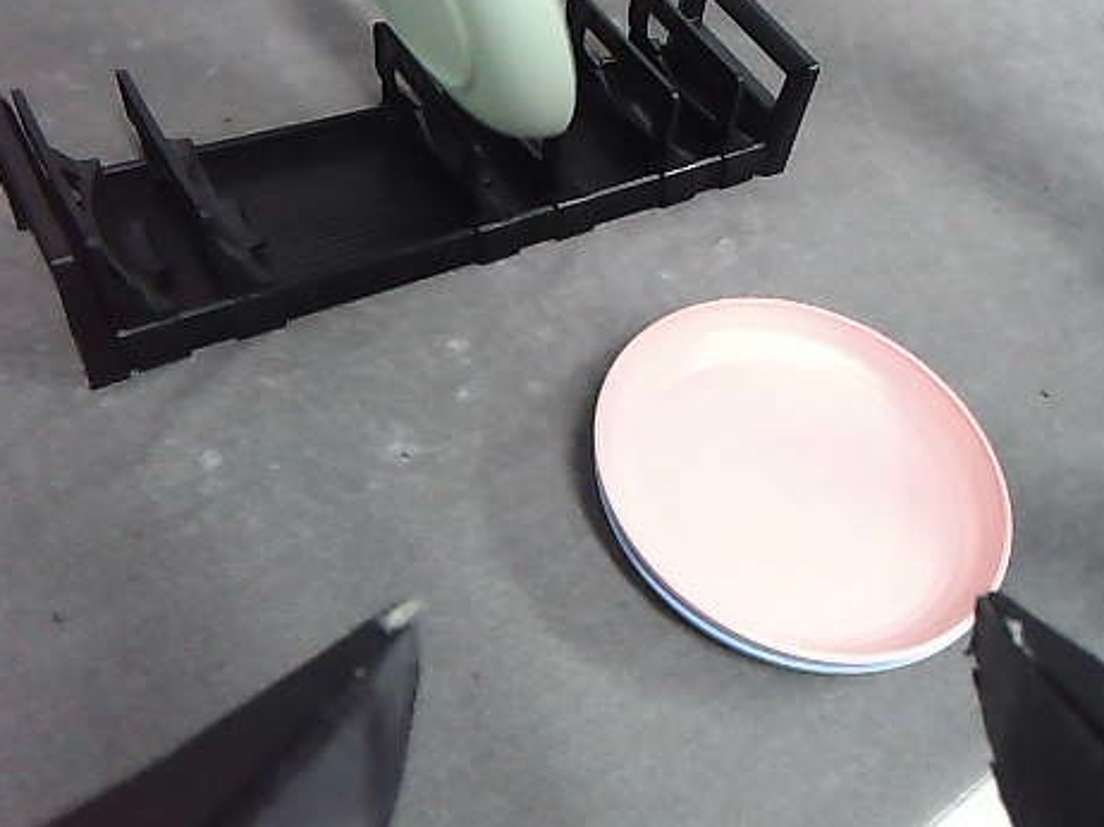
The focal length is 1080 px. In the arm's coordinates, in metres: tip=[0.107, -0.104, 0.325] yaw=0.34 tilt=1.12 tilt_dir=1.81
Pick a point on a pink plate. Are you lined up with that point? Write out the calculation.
Pink plate: pixel (794, 476)
Spot straight below the gripper: below the image
Offset right in the image: about 0.103 m
Offset up in the image: about 0.259 m
Image right, in the arm's axes = (cos(yaw), sin(yaw)) = (cos(0.34), sin(0.34)) = (0.943, 0.333)
Image up, in the arm's axes = (-sin(yaw), cos(yaw)) = (-0.333, 0.943)
Move = offset right * image right + offset up * image up = 0.103 * (0.943, 0.333) + 0.259 * (-0.333, 0.943) = (0.011, 0.279) m
Goal = tip + move = (0.107, -0.104) + (0.011, 0.279) = (0.118, 0.175) m
Length of the move = sqrt(0.011^2 + 0.279^2) = 0.279 m
Lined up (within 0.02 m)? 0.279 >= 0.02, so no
